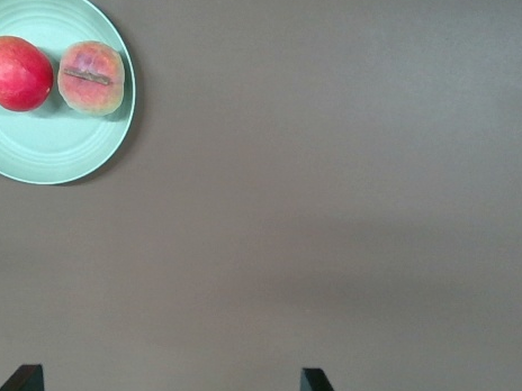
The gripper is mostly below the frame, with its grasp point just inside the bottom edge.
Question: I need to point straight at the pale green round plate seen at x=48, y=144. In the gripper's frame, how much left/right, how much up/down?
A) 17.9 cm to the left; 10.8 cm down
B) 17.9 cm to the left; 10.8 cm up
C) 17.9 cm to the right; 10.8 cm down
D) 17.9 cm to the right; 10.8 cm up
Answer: B)

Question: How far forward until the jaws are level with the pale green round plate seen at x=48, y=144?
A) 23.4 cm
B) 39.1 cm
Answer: B)

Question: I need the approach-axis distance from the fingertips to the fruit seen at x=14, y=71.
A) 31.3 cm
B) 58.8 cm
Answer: A)

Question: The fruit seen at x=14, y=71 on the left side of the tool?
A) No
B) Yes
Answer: B)

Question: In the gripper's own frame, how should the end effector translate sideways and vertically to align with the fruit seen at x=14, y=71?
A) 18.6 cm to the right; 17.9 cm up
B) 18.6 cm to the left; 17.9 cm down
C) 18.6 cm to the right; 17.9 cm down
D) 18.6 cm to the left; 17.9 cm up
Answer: D)

